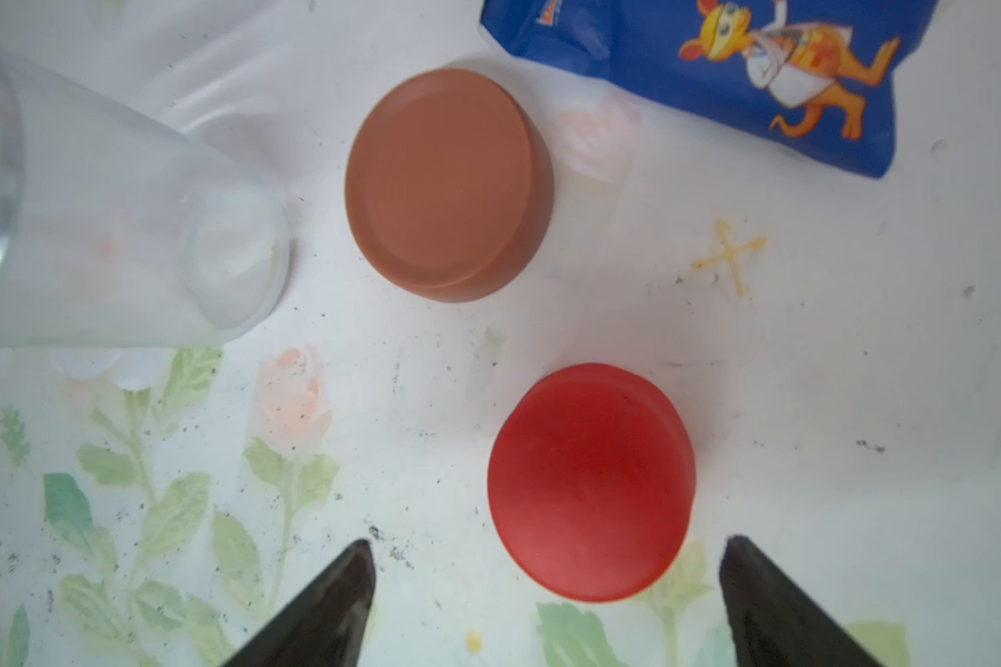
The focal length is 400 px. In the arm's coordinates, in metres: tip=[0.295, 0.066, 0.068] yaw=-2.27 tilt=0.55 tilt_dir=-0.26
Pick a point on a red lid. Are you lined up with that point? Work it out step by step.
Red lid: pixel (591, 471)
Spot straight below the gripper: (574, 505)
Error right in the image ≈ 0.005 m
Error up in the image ≈ 0.009 m
Image right, in the arm's axes = (cos(yaw), sin(yaw)) = (cos(-2.27), sin(-2.27)) = (-0.644, -0.765)
Image up, in the arm's axes = (-sin(yaw), cos(yaw)) = (0.765, -0.644)
Move = error right · image right + error up · image up = 0.005 · (-0.644, -0.765) + 0.009 · (0.765, -0.644) = (0.004, -0.010) m
Goal = tip + move = (0.295, 0.066) + (0.004, -0.010) = (0.299, 0.056) m
Length of the move = √(0.004² + (-0.010)²) = 0.011 m
Lined up (within 0.02 m)? 0.011 < 0.02, so yes
